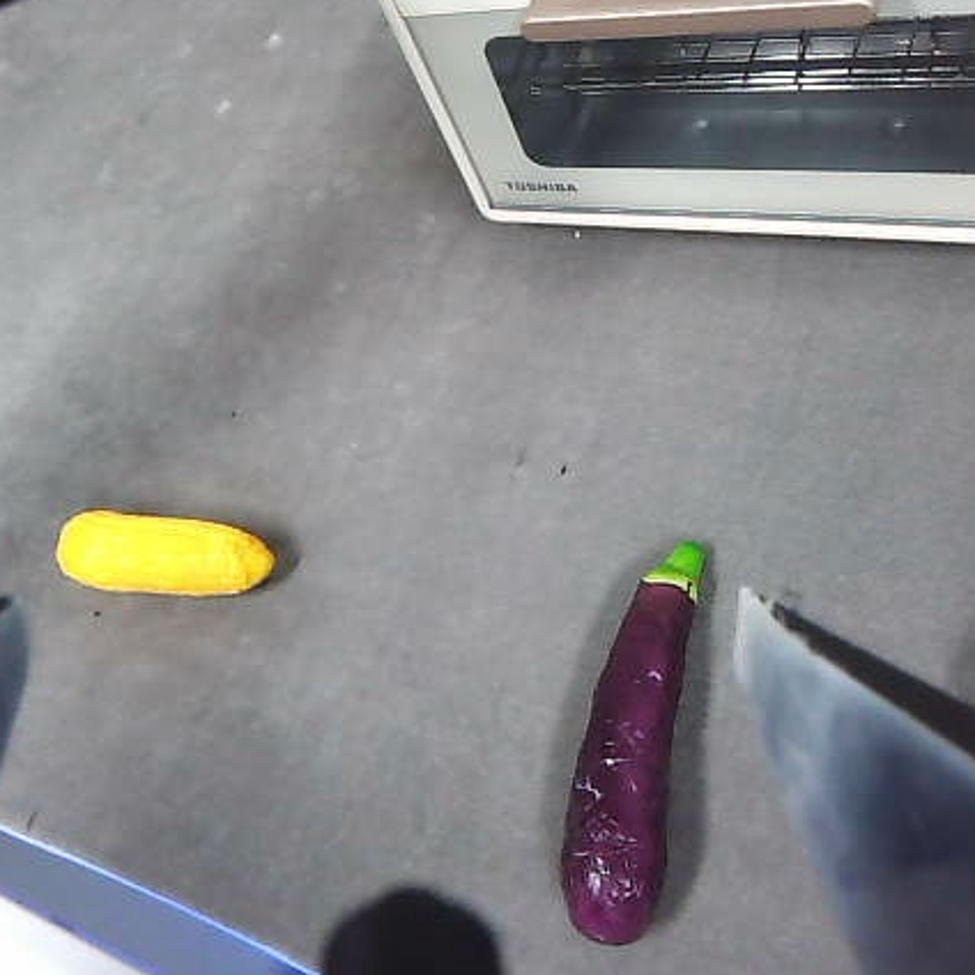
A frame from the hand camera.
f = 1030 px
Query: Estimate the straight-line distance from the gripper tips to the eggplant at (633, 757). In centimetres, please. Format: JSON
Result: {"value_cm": 31.4}
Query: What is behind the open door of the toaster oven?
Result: The toaster oven's door is actually closed, and a wire rack shows through its window.
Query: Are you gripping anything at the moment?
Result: No, the gripper is open and isn't holding anything.
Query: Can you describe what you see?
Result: A purple eggplant with a green stem and a yellow object that looks like an ear of corn lie on a grey surface, with a Toshiba toaster oven at the top right and gripper fingers at the edges.
